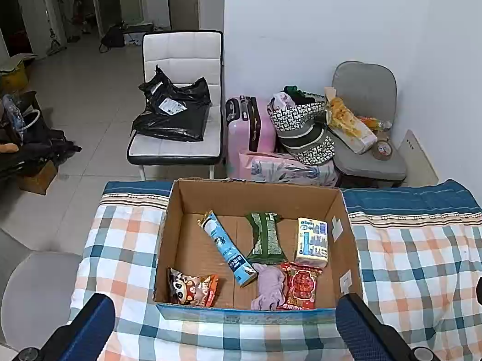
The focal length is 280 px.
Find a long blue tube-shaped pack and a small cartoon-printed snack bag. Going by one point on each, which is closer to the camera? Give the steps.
Long blue tube-shaped pack: pixel (225, 247), depth ≈ 53.0 cm
Small cartoon-printed snack bag: pixel (192, 287), depth ≈ 45.0 cm
Comparison: 45.0 < 53.0
Answer: small cartoon-printed snack bag
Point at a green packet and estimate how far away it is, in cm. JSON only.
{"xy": [265, 236], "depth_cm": 52.6}
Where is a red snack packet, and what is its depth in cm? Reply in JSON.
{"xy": [299, 285], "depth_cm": 47.7}
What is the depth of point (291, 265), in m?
0.504
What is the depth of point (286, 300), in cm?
45.8
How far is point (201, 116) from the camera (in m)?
1.258
